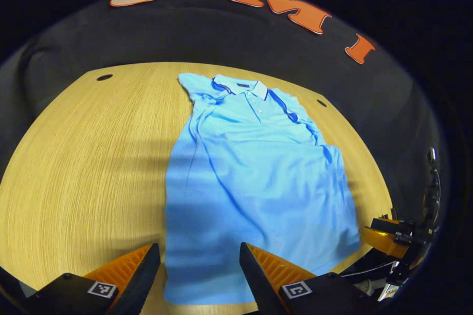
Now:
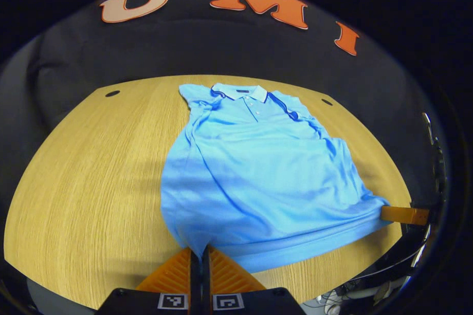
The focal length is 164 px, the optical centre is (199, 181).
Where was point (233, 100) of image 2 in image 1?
[235, 95]
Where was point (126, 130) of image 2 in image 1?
[122, 120]
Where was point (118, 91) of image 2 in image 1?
[111, 75]
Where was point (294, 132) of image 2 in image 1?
[293, 134]
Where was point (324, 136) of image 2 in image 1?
[321, 142]
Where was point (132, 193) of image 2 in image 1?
[136, 194]
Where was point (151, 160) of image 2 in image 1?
[153, 156]
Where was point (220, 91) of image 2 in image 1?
[224, 85]
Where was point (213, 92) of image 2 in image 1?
[215, 85]
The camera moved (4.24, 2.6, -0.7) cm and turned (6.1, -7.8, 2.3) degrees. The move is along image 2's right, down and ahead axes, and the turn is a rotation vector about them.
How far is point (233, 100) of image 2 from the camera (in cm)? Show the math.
Match in image 1: (235, 95)
Lens distortion: too large to triangulate
Depth by eye ≈ 37.4 cm
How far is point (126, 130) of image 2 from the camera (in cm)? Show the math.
Match in image 1: (122, 120)
Lens distortion: too large to triangulate
Depth by eye ≈ 31.8 cm
